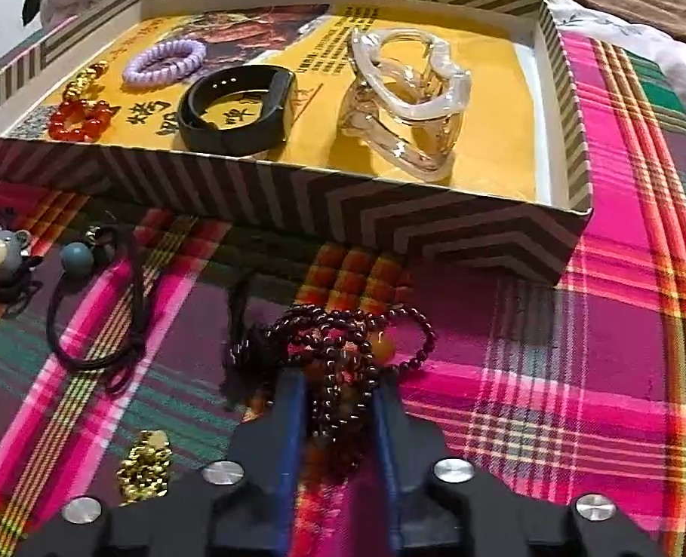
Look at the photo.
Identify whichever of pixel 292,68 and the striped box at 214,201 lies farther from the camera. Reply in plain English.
It would be pixel 292,68.
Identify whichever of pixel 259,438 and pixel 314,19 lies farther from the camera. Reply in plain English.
It would be pixel 314,19.
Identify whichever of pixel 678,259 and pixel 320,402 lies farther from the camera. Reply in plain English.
It would be pixel 678,259.
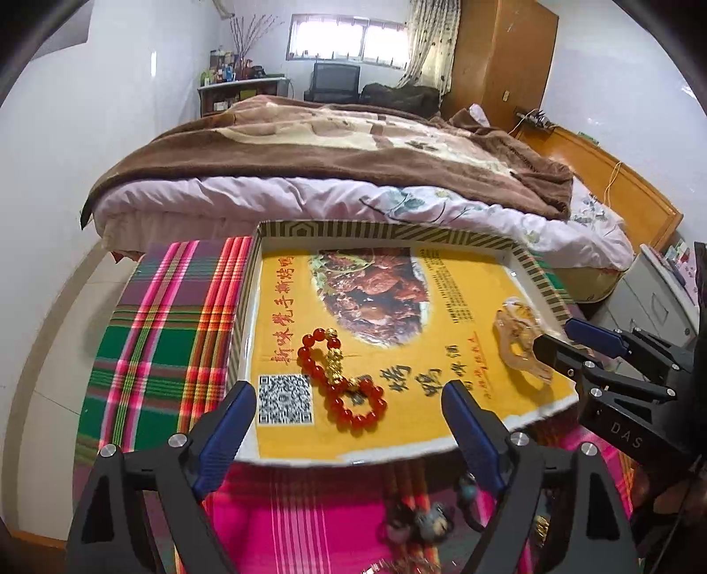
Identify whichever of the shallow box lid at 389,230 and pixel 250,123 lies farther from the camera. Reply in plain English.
It would be pixel 250,123.
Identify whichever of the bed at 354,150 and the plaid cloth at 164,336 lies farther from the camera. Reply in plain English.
It would be the bed.
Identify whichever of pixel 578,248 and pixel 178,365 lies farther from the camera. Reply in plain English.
It would be pixel 578,248.
